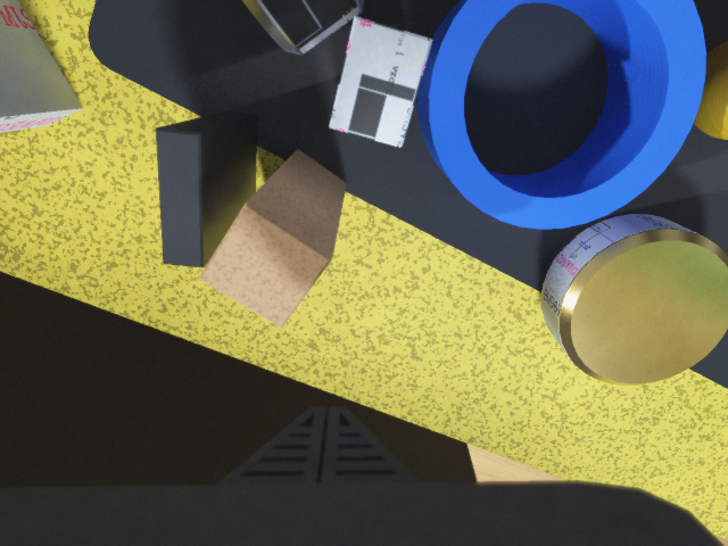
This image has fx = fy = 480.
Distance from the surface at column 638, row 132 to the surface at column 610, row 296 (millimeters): 75 mm
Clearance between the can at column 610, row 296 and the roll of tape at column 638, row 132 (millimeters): 23 mm
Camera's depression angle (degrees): 68°
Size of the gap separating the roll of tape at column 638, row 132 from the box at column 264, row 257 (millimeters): 43 mm
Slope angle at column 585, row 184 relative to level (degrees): 89°
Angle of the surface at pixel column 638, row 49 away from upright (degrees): 0°
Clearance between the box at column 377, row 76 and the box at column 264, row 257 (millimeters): 27 mm
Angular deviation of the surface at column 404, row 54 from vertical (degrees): 90°
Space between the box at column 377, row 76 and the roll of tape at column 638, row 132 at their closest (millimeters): 7 mm
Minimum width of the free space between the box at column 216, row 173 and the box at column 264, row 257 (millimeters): 6 mm
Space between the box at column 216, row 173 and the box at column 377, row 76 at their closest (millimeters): 40 mm
